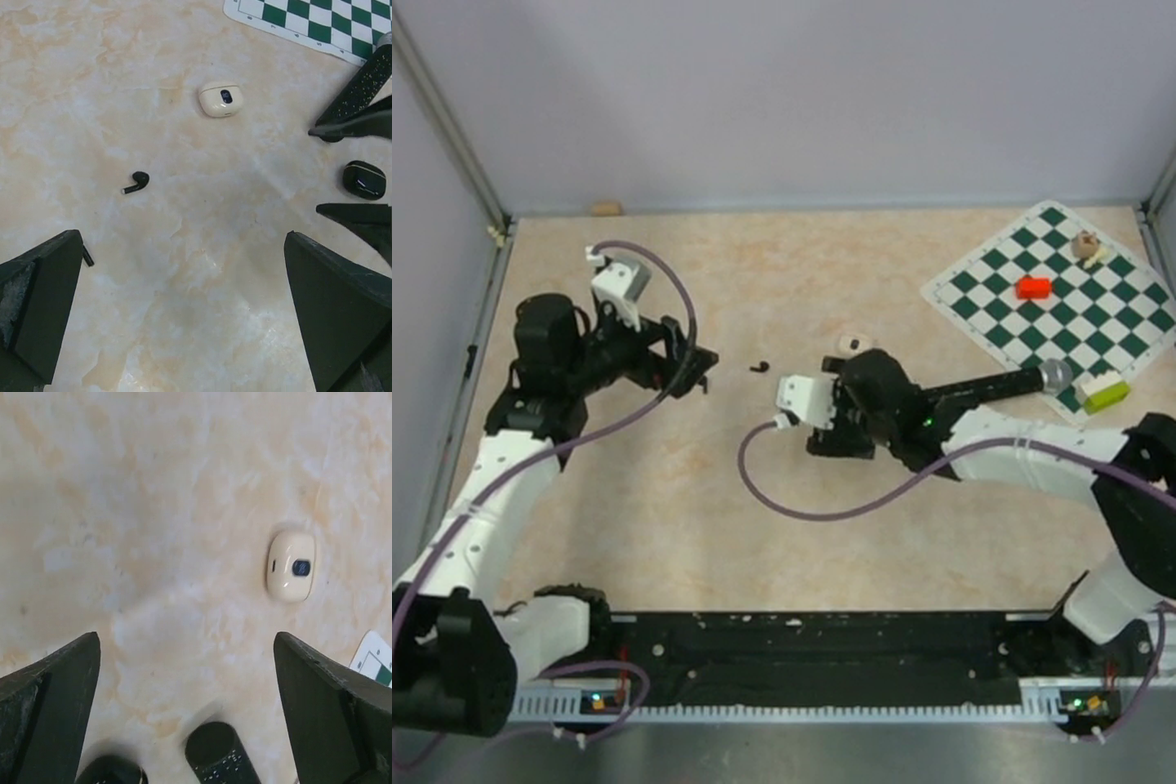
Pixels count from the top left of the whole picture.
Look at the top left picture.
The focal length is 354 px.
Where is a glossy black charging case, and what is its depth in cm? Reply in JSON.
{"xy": [364, 180], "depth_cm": 42.1}
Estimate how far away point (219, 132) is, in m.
0.424
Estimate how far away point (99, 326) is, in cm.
31.6
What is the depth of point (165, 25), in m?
0.464
